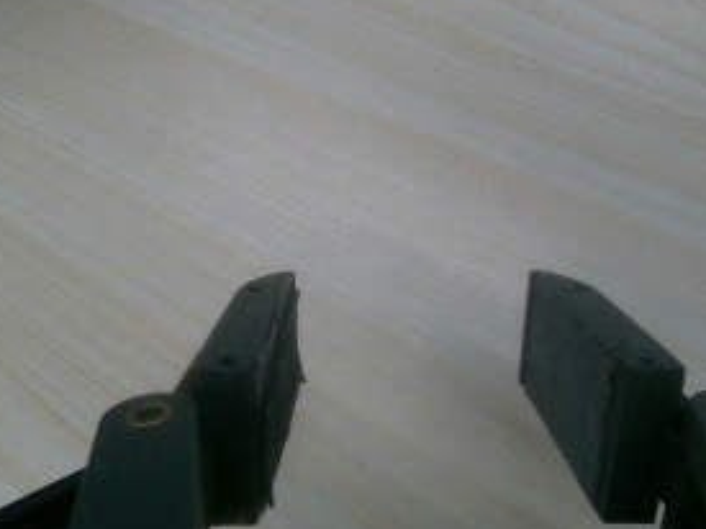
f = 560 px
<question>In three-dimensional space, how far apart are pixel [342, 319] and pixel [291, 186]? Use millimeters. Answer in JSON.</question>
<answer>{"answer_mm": 43}</answer>
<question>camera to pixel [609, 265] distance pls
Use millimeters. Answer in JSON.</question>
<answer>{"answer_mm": 138}</answer>
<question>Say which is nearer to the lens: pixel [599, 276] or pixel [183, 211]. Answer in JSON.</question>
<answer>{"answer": "pixel [599, 276]"}</answer>
